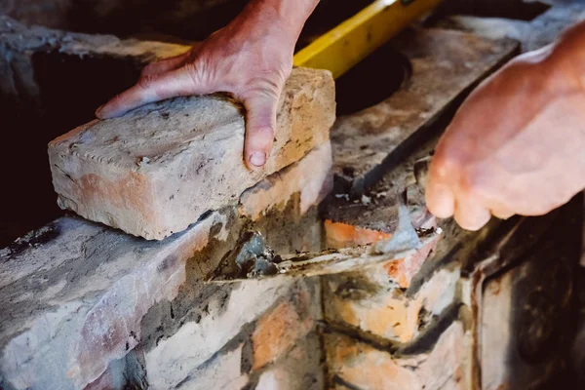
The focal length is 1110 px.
Before the grasp: does the red brick at pixel (181, 156) fit within a 68mm grip aperture? (yes/no)
Answer:
no
I'm curious how long the red brick at pixel (181, 156) is. Roughly is fine.
Answer:
230mm
Estimate the camera's range to the red brick at pixel (181, 156). Roughly is fine.
Answer:
853mm
